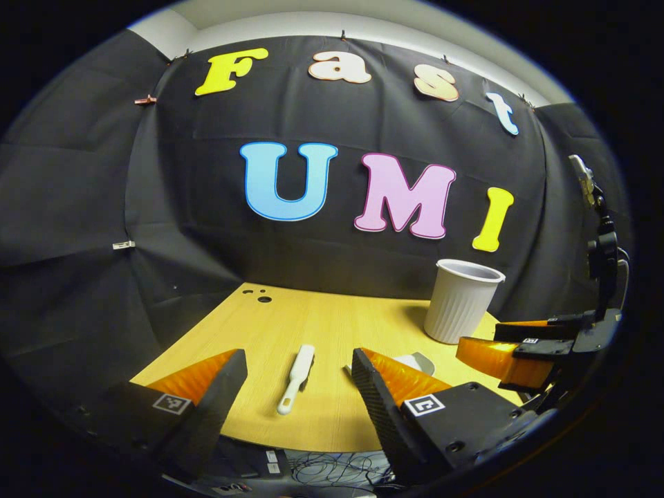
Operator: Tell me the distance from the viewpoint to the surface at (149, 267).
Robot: 0.579 meters
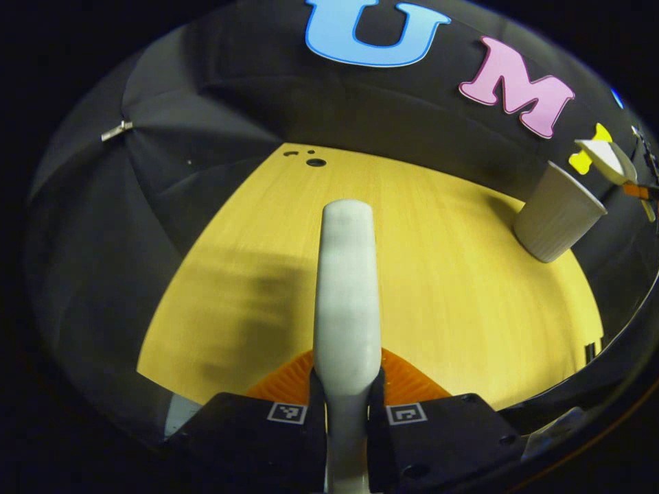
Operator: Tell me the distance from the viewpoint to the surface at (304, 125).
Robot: 0.538 meters
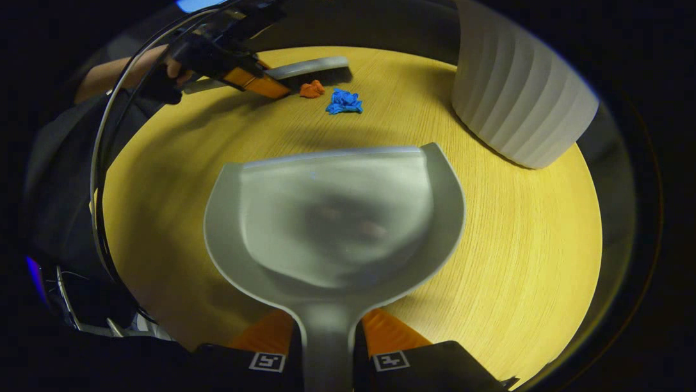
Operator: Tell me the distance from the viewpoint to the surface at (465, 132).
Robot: 0.211 meters
